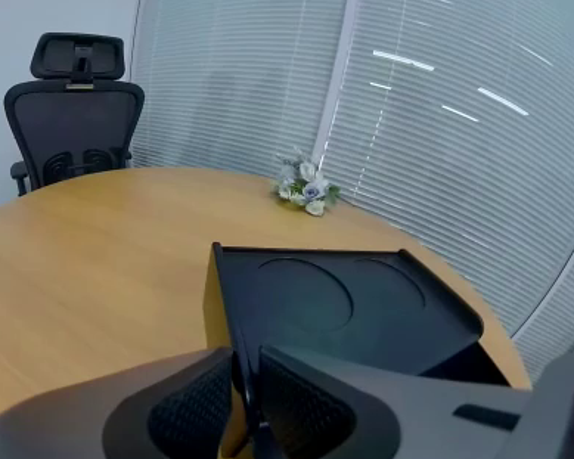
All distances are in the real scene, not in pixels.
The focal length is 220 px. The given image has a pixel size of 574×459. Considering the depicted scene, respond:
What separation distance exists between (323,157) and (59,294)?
0.793 meters

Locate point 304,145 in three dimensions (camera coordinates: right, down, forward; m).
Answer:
(0.069, -0.302, 0.786)

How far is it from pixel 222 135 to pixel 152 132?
45.8 cm

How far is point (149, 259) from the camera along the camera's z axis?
0.787ft

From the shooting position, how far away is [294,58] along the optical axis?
2.261ft

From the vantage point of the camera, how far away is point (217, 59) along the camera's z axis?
30.07 inches

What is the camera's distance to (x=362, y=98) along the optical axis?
2.205 feet

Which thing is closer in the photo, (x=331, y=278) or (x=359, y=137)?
(x=331, y=278)

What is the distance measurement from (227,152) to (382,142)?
599 millimetres

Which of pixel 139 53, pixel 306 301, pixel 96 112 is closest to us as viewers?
pixel 306 301

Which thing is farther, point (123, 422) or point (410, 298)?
point (410, 298)

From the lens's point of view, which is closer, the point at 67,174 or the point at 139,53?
the point at 67,174

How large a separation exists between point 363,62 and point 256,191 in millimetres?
553

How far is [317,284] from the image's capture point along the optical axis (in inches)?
6.59

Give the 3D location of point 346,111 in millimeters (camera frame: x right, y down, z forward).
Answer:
(204, -390, 703)

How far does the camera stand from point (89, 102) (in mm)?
528

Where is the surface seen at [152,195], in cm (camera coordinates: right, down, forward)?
(-27.5, -7.4, 40.5)

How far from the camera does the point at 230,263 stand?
0.157 metres

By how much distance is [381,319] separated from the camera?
0.158 m

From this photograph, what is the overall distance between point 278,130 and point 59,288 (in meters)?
0.805

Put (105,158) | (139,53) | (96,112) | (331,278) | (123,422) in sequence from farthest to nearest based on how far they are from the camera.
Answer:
1. (139,53)
2. (105,158)
3. (96,112)
4. (331,278)
5. (123,422)

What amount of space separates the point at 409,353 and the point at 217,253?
0.516ft

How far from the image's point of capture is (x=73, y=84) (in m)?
0.434
